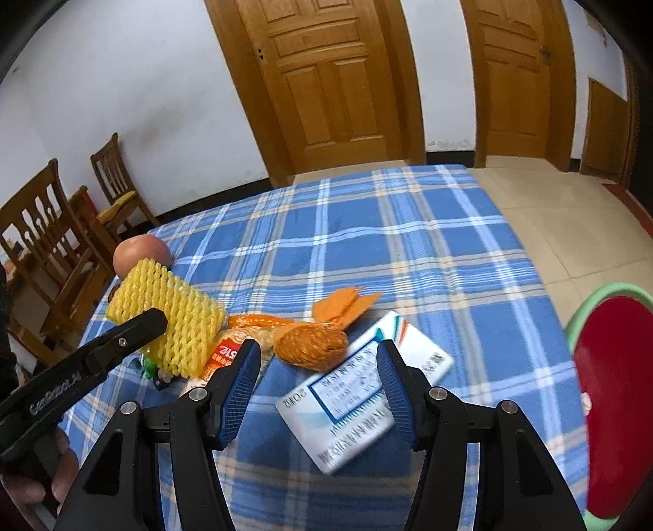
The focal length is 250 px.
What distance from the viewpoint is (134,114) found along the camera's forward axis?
102.8 centimetres

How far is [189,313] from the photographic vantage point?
0.152 meters

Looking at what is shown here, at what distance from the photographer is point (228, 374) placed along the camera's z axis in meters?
0.086

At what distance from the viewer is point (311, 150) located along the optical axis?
60.84 inches

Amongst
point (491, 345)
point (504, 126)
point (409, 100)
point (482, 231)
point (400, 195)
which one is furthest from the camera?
point (504, 126)

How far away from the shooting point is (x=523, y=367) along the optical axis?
0.110m

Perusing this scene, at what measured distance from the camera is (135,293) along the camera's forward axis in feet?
0.441

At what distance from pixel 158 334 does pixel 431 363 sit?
0.160 m

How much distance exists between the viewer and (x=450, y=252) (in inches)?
7.26

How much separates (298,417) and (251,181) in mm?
1614

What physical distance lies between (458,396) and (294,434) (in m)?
0.091

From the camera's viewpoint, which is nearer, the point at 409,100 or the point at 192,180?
the point at 409,100

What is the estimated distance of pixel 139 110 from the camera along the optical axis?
1.018m

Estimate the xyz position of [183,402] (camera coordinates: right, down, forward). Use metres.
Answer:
(-0.045, 0.040, 0.067)

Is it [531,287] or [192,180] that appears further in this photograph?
[192,180]

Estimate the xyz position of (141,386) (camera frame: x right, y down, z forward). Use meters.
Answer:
(-0.161, 0.095, 0.168)

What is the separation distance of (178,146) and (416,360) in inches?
68.87
